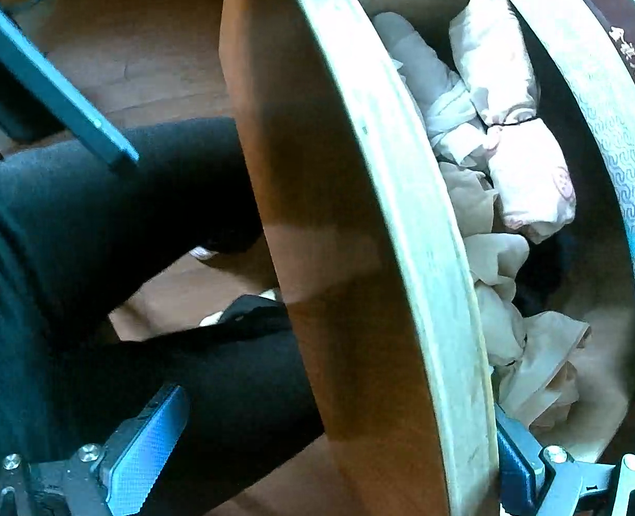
Of the point at [126, 443] and the point at [108, 203], the camera is farther from the point at [108, 203].
Depth-wise, of the point at [82, 366] and the point at [489, 466], the nearer is the point at [489, 466].
The distance between the lens and the point at [93, 420] is 16.6 centimeters.
The distance between the camera and the point at [76, 397] comes out to 16.9 centimeters.
In this image, the depth of the point at [62, 254] is roughly 18.0 centimeters.
The vector from the point at [126, 443] to the point at [489, 466] has a length of 10.4 centimeters.
